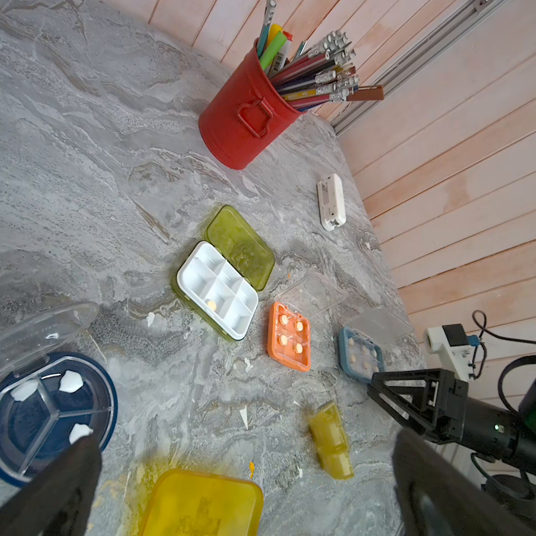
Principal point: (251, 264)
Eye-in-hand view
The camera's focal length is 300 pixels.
Query: Suppose the fingertips of the gripper sit at the origin. Along the camera axes, x right, y down, z forward, where is the lid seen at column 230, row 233, in millimetres?
Result: (-18, -97, 277)
